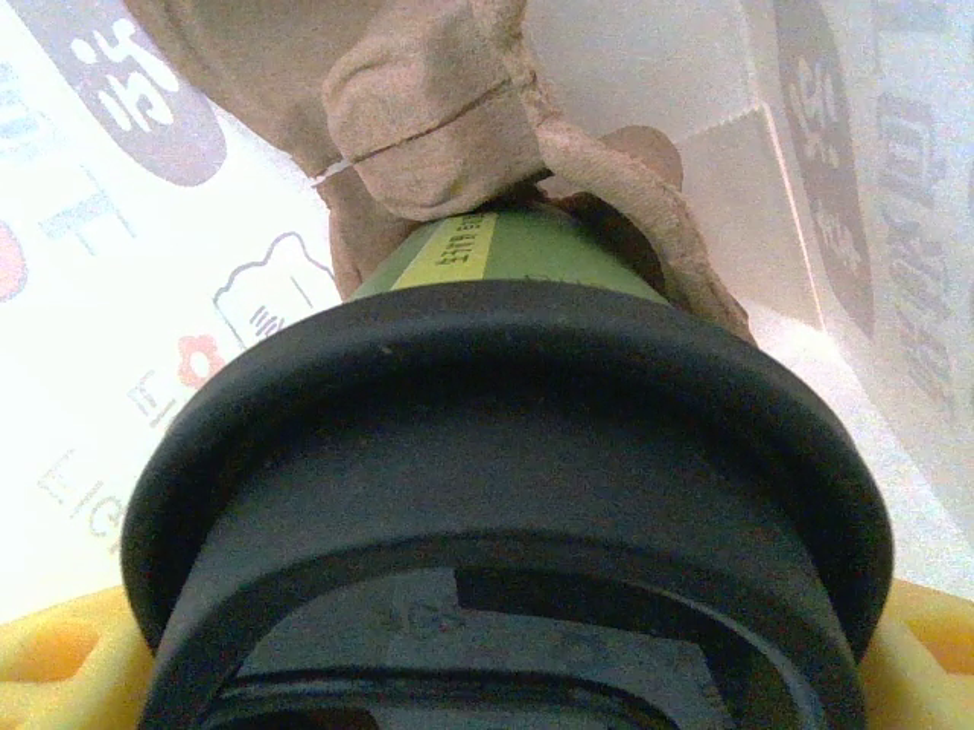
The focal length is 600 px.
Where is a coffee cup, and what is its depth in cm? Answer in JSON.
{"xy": [502, 455], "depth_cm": 5.1}
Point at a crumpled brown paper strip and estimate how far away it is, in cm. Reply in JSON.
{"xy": [440, 107], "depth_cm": 11.5}
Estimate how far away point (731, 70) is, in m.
0.151
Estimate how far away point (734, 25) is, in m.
0.146
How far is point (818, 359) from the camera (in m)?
0.191
